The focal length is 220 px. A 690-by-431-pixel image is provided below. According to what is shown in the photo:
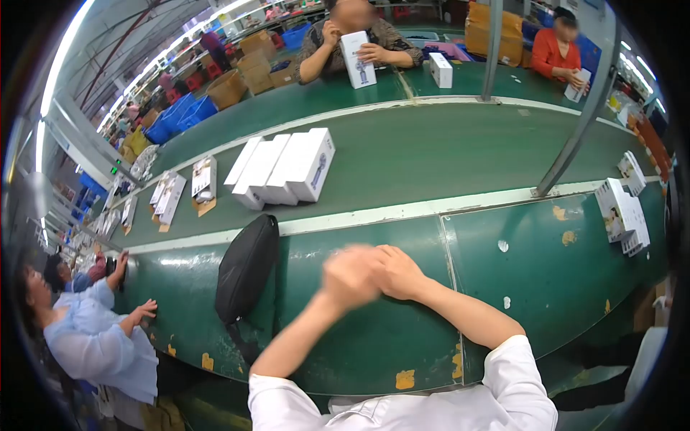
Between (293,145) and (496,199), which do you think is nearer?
(496,199)

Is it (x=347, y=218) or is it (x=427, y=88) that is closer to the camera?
(x=347, y=218)

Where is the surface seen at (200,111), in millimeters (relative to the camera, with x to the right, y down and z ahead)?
(-2025, -1525, 2322)

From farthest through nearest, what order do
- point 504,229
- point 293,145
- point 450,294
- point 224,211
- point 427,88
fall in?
point 427,88
point 224,211
point 293,145
point 504,229
point 450,294

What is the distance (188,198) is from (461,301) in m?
1.010

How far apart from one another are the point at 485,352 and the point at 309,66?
3.705ft

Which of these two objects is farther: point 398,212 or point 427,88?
point 427,88

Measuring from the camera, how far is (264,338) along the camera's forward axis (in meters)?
0.465

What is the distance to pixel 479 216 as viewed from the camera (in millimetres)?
485

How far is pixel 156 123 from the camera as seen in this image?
272.3 cm

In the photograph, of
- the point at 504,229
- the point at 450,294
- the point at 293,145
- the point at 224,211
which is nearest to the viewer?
the point at 450,294

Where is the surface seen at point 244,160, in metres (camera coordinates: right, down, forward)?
(-0.313, -0.187, 0.614)

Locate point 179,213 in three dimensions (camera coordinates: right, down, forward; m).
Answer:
(-0.711, -0.031, 0.750)

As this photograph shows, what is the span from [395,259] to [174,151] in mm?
1518

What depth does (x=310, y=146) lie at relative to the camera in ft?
1.863

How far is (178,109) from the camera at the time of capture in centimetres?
264.1

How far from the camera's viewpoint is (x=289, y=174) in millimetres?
541

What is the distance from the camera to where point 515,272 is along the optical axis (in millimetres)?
407

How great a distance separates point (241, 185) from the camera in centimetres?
57.4

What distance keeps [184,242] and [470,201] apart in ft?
3.056

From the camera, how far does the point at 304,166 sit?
21.34 inches

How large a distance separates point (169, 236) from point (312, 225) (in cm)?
65.3

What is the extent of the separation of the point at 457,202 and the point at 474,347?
35.0 cm
